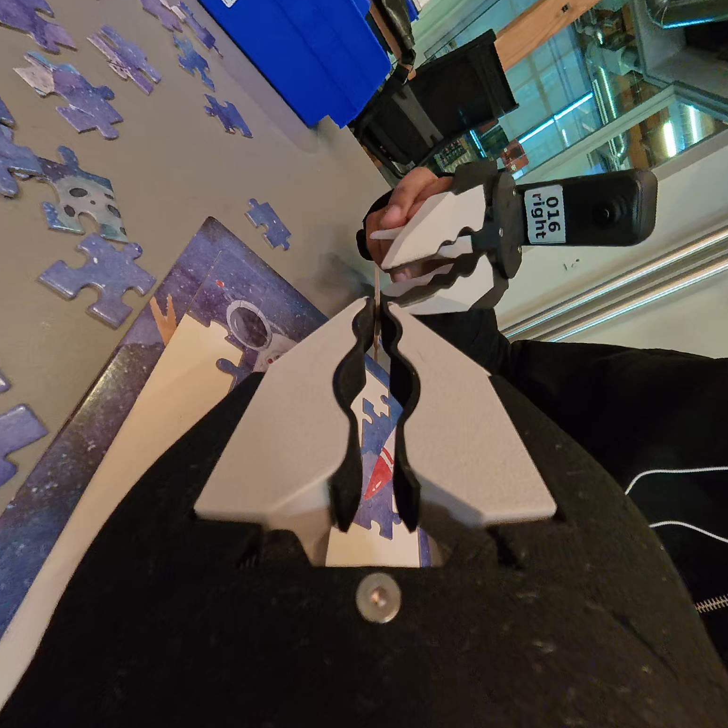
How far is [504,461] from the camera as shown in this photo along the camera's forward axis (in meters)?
0.073

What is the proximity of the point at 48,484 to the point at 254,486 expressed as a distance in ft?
0.261

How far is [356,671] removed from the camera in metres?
0.047

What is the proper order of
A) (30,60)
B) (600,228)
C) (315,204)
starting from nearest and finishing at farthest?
(30,60), (600,228), (315,204)

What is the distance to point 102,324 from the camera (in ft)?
0.462

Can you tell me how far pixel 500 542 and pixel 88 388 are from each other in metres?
0.132

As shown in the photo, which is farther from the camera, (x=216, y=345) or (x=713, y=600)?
(x=713, y=600)

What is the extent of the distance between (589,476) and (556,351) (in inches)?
16.13

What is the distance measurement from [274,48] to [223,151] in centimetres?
16.4

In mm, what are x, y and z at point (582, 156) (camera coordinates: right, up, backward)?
(2077, 1965, -3331)

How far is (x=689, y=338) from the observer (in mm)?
2316

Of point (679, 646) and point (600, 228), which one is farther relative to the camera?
point (600, 228)

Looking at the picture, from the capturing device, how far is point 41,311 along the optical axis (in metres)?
0.127

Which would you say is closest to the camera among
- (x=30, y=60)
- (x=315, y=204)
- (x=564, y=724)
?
(x=564, y=724)

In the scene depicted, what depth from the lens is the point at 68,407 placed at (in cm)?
12.4

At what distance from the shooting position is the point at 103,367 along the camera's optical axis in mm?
136

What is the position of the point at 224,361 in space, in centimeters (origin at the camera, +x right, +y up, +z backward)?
(-6.3, 0.2, -17.8)

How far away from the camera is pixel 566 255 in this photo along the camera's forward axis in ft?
9.586

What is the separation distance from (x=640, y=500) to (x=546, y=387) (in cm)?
13.9

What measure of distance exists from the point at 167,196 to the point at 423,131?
195.3cm

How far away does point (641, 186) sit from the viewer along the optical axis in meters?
0.204

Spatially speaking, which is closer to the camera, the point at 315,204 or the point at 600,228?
the point at 600,228

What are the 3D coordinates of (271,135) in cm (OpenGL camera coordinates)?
(-7.6, 19.2, -30.8)
